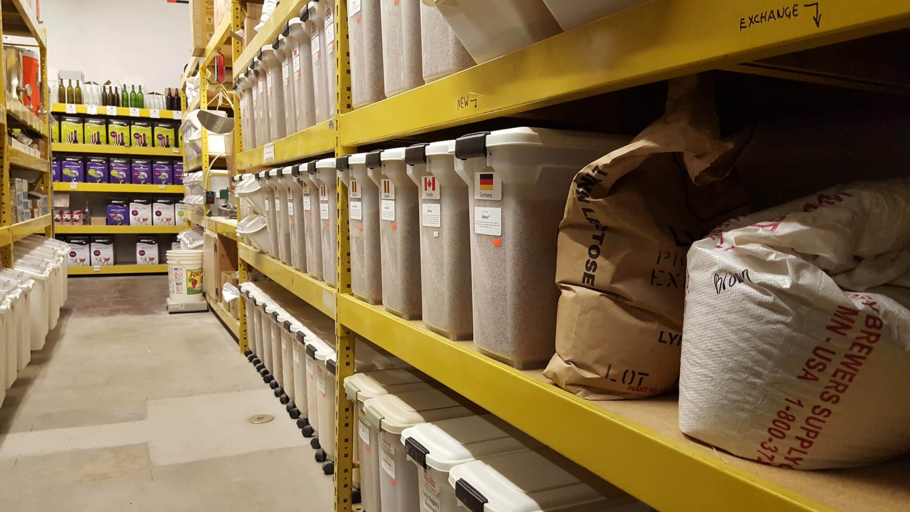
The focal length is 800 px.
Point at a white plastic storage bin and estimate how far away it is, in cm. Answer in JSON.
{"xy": [520, 231], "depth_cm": 170.0}
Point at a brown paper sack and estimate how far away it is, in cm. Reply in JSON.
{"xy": [639, 248], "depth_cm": 148.5}
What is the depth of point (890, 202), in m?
1.241
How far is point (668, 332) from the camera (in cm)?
150.0
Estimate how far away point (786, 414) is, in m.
1.218
